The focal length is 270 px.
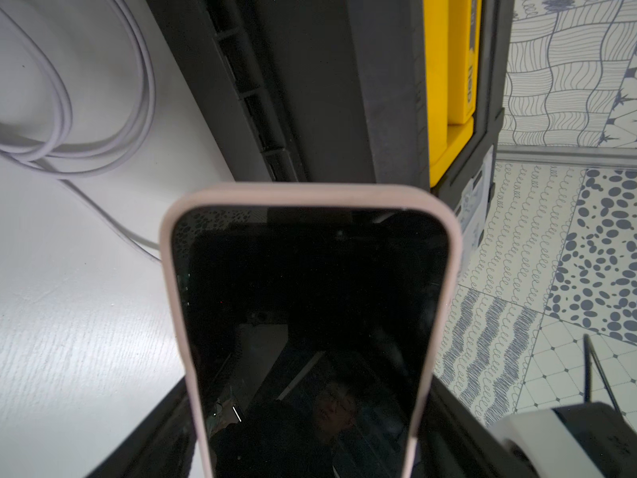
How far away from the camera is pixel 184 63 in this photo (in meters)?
0.188

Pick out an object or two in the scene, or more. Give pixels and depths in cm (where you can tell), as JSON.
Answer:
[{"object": "phone", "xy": [310, 290]}, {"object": "black toolbox", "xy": [323, 83], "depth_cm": 12.6}]

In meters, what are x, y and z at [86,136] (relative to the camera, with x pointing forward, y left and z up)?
(0.171, 0.155, 0.064)

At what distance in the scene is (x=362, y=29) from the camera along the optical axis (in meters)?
0.104

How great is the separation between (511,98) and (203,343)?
674 millimetres

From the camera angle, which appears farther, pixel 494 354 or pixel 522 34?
pixel 494 354

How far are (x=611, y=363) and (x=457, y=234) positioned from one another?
0.739 m

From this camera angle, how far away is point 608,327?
54.9 cm

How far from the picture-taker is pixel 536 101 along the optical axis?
518 mm

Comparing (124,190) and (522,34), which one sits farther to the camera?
(522,34)

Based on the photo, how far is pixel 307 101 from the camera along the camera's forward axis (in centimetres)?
13.8

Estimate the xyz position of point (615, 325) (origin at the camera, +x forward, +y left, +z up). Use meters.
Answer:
(0.544, -0.573, -0.156)

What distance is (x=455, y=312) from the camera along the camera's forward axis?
0.711m

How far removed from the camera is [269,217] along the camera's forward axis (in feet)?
0.213

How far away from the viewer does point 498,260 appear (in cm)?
67.8

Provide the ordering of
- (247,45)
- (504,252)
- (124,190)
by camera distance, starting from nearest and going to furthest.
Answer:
(247,45), (124,190), (504,252)

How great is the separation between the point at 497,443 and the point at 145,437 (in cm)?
8.5

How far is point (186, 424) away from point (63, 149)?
0.605 ft
